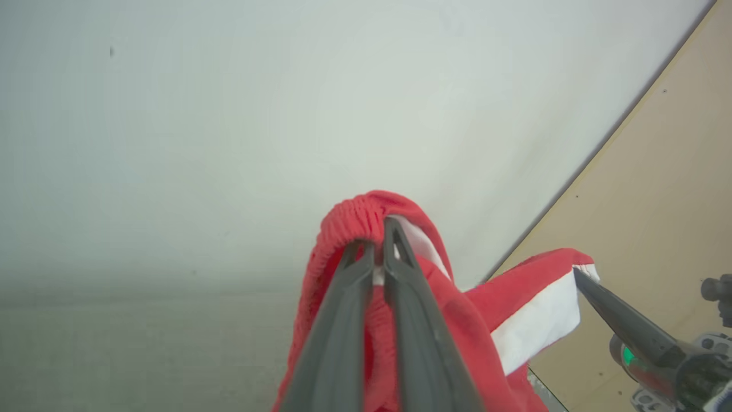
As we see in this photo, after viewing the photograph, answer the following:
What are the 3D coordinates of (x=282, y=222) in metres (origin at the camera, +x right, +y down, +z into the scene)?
(-0.154, 0.047, 0.513)

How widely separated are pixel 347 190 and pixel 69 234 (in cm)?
41.5

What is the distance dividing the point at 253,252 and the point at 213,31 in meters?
0.359

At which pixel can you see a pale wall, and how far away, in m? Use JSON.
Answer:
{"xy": [229, 114], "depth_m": 0.369}

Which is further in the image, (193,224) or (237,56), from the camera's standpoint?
(193,224)

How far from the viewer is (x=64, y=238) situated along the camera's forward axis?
1.131ft

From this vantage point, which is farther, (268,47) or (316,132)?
(316,132)

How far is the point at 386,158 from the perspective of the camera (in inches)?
21.95

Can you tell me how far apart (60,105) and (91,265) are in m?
0.234

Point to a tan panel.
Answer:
[675,201]

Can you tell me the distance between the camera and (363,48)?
1.359 ft

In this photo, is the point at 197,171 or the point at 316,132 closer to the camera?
the point at 197,171

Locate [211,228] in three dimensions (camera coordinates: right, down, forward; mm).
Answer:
(-251, 49, 445)

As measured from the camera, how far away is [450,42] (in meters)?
0.484

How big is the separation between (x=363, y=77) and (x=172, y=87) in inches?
10.29

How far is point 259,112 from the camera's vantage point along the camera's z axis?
388 mm

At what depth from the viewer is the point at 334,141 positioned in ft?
1.559

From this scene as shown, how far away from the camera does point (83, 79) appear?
0.277m

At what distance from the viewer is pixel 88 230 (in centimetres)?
35.5
